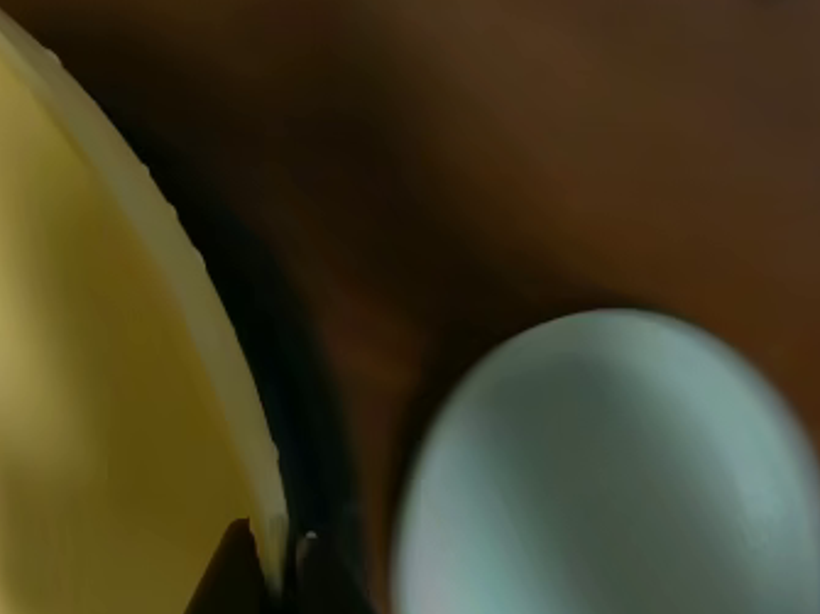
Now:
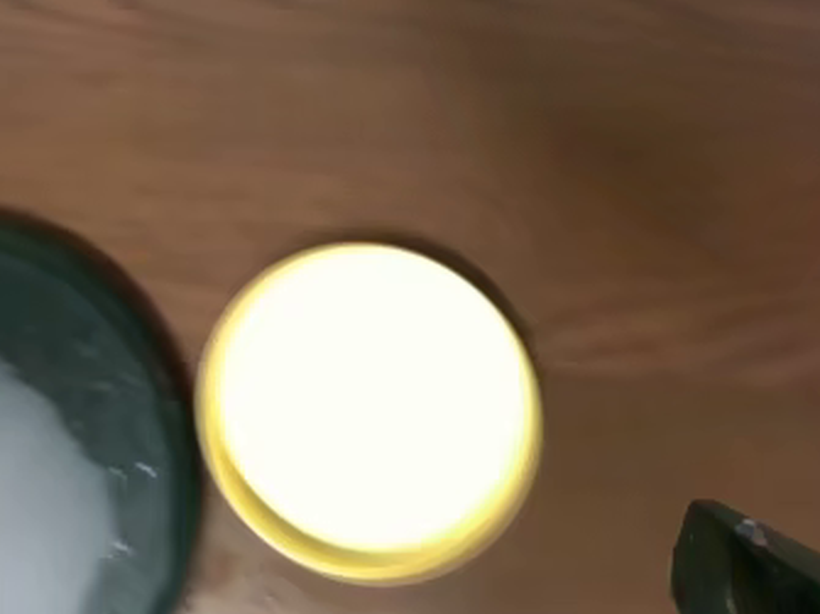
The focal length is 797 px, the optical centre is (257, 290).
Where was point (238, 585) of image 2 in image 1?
out of view
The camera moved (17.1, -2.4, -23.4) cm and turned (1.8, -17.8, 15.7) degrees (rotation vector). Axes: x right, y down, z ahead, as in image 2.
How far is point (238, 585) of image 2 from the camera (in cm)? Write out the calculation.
Match in image 1: out of view, so can't triangulate
Estimated depth ~ 46.2 cm
